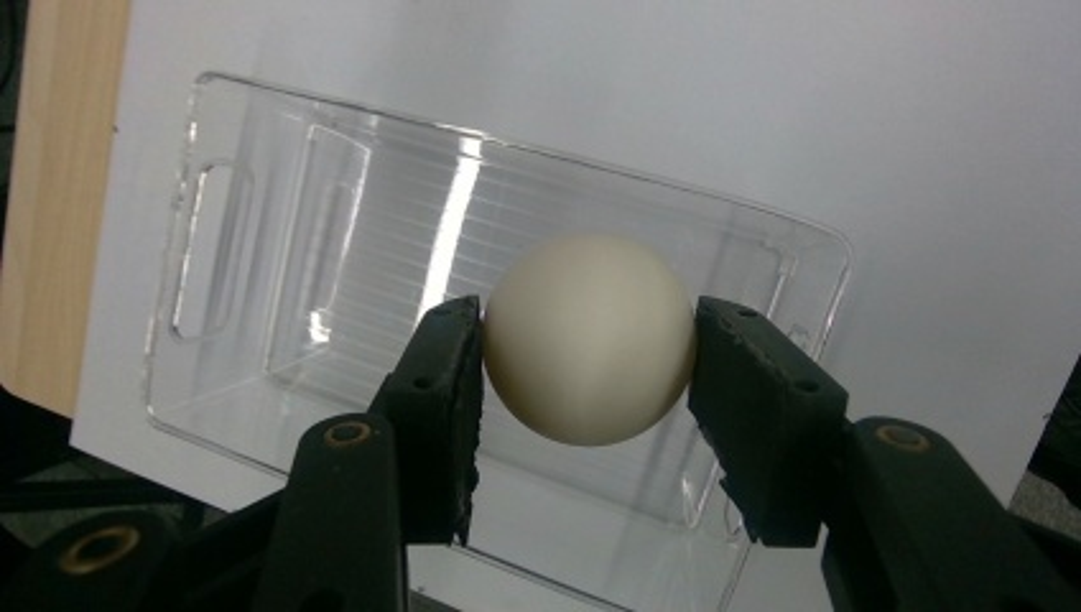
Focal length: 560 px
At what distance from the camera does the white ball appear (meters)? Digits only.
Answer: 0.083
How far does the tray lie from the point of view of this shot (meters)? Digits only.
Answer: 0.321
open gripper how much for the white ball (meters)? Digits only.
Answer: 0.036
